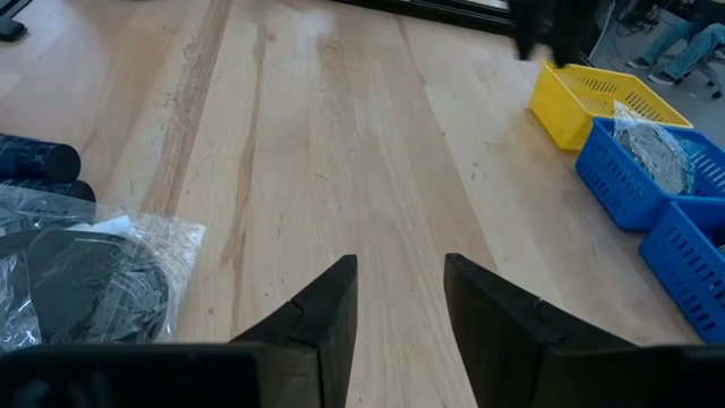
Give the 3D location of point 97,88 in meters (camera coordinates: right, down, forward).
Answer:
(-0.226, -0.100, 0.308)

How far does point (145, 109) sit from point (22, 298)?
0.185m

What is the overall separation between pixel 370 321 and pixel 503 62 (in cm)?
48.0

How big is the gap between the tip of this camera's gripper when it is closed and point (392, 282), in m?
0.147

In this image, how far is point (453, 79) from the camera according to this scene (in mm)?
474

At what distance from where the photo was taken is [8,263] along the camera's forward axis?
0.176 meters

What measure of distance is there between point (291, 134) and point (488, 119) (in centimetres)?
23.7

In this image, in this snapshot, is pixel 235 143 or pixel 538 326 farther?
pixel 235 143

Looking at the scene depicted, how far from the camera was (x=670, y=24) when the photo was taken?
293.5 cm

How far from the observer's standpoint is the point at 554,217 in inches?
13.37

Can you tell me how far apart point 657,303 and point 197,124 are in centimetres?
41.1

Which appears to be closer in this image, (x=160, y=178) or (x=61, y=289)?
(x=61, y=289)

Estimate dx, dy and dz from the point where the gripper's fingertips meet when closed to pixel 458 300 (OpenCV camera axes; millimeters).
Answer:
(13, 5, -17)

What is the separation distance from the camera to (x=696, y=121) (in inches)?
112.03

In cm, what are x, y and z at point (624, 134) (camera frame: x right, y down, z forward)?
(25.7, -7.1, 35.7)

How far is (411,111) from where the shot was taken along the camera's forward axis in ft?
1.315

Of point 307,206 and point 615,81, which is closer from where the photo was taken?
point 307,206

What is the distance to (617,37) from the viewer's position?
2836 mm

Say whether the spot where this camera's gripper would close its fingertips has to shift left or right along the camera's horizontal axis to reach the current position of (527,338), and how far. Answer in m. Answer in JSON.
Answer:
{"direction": "right", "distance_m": 0.017}

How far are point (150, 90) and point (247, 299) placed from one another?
0.225 metres

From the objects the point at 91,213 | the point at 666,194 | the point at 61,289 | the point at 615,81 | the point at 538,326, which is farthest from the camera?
the point at 615,81

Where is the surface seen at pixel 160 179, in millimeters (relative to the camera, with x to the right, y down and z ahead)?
(-147, -19, 263)

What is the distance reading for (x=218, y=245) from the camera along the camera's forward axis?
238 millimetres

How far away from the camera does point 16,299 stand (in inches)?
6.68

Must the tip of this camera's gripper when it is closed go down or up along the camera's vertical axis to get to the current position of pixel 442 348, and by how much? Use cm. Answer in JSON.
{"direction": "down", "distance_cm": 7.1}

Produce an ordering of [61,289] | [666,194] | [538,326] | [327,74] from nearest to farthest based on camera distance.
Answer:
[538,326], [61,289], [666,194], [327,74]

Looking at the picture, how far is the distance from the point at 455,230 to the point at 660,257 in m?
0.180
